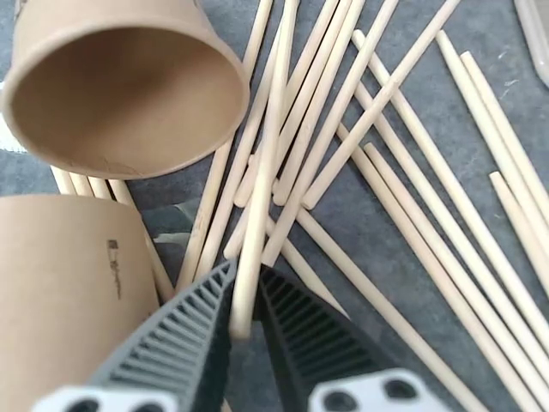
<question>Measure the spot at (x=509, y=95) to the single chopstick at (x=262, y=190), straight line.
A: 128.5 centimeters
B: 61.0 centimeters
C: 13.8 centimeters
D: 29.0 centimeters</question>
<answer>C</answer>
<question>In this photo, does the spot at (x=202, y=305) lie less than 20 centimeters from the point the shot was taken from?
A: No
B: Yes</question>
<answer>B</answer>
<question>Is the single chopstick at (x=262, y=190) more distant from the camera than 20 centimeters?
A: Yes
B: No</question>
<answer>B</answer>
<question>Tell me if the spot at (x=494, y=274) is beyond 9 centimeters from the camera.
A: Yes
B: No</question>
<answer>A</answer>
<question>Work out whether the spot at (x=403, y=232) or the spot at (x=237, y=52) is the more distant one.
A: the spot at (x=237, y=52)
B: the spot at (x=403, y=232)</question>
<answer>A</answer>
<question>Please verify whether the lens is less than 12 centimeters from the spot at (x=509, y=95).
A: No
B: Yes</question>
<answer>A</answer>
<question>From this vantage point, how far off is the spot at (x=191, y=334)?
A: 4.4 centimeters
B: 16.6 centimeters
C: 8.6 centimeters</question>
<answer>C</answer>
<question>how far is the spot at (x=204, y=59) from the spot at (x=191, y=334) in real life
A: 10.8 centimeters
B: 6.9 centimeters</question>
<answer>A</answer>
